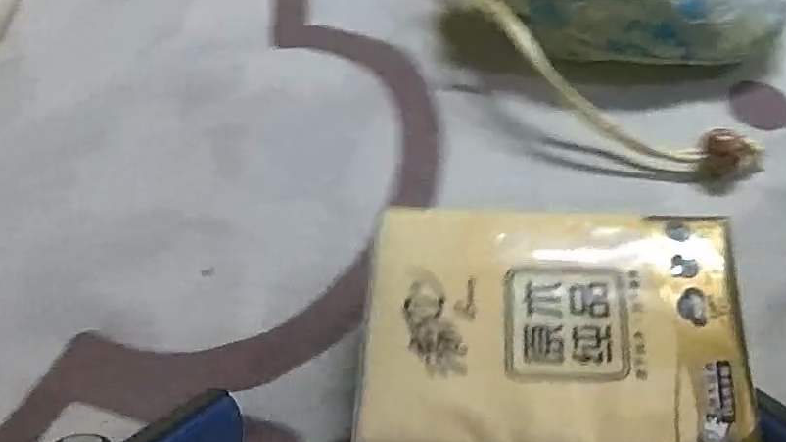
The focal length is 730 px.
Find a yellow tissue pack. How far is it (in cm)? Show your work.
Position in the image: (557, 350)
Endpoints: (364, 346), (744, 348)
Size in the image = √((744 - 364)² + (348 - 346)²) = 380 px
Physical size ≈ 6.8 cm
Distance = focal length × physical size / size in the image = 730 × 6.8 / 380 = 13.1 cm
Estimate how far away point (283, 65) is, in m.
0.214
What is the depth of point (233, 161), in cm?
19.2
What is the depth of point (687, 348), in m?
0.125
